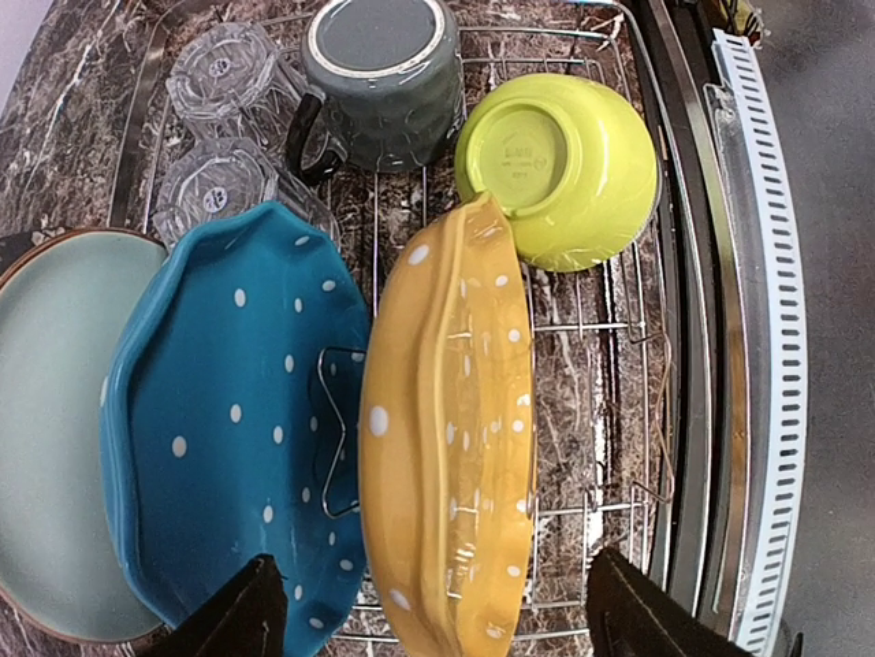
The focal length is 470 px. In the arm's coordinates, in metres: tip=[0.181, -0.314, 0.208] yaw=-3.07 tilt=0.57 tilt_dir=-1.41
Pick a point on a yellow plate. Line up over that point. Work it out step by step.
Yellow plate: pixel (447, 452)
Spot straight below the gripper: (437, 577)
Offset right in the image ≈ 0.002 m
Offset up in the image ≈ 0.029 m
Image right, in the arm's axes = (cos(yaw), sin(yaw)) = (cos(-3.07), sin(-3.07)) = (-0.997, -0.072)
Image up, in the arm's axes = (-sin(yaw), cos(yaw)) = (0.072, -0.997)
Move = offset right × image right + offset up × image up = 0.002 × (-0.997, -0.072) + 0.029 × (0.072, -0.997) = (0.000, -0.029) m
Target = tip + move = (0.181, -0.314) + (0.000, -0.029) = (0.181, -0.343) m
Length of the move = √(0.000² + (-0.029)²) = 0.029 m
Lined up to begin with (within 0.02 m)? 0.029 ≥ 0.02, so no
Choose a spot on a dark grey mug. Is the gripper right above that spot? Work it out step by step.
Dark grey mug: pixel (380, 60)
Spot straight below the gripper: (437, 577)
Offset right in the image ≈ -0.027 m
Offset up in the image ≈ 0.197 m
Image right, in the arm's axes = (cos(yaw), sin(yaw)) = (cos(-3.07), sin(-3.07)) = (-0.997, -0.072)
Image up, in the arm's axes = (-sin(yaw), cos(yaw)) = (0.072, -0.997)
Move = offset right × image right + offset up × image up = -0.027 × (-0.997, -0.072) + 0.197 × (0.072, -0.997) = (0.041, -0.194) m
Target = tip + move = (0.181, -0.314) + (0.041, -0.194) = (0.222, -0.508) m
Length of the move = √(0.041² + (-0.194)²) = 0.198 m
Lined up (within 0.02 m)? 0.198 ≥ 0.02, so no
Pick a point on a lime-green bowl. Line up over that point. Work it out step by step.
Lime-green bowl: pixel (557, 144)
Spot straight below the gripper: (437, 577)
Offset right in the image ≈ 0.053 m
Offset up in the image ≈ 0.151 m
Image right, in the arm's axes = (cos(yaw), sin(yaw)) = (cos(-3.07), sin(-3.07)) = (-0.997, -0.072)
Image up, in the arm's axes = (-sin(yaw), cos(yaw)) = (0.072, -0.997)
Move = offset right × image right + offset up × image up = 0.053 × (-0.997, -0.072) + 0.151 × (0.072, -0.997) = (-0.042, -0.154) m
Target = tip + move = (0.181, -0.314) + (-0.042, -0.154) = (0.139, -0.468) m
Length of the move = √((-0.042)² + (-0.154)²) = 0.160 m
Lined up to begin with (within 0.02 m)? 0.160 ≥ 0.02, so no
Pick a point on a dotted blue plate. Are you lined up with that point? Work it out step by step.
Dotted blue plate: pixel (220, 424)
Spot straight below the gripper: (437, 577)
Offset right in the image ≈ -0.080 m
Offset up in the image ≈ 0.030 m
Image right, in the arm's axes = (cos(yaw), sin(yaw)) = (cos(-3.07), sin(-3.07)) = (-0.997, -0.072)
Image up, in the arm's axes = (-sin(yaw), cos(yaw)) = (0.072, -0.997)
Move = offset right × image right + offset up × image up = -0.080 × (-0.997, -0.072) + 0.030 × (0.072, -0.997) = (0.082, -0.024) m
Target = tip + move = (0.181, -0.314) + (0.082, -0.024) = (0.263, -0.338) m
Length of the move = √(0.082² + (-0.024)²) = 0.085 m
Lined up (within 0.02 m)? 0.085 ≥ 0.02, so no
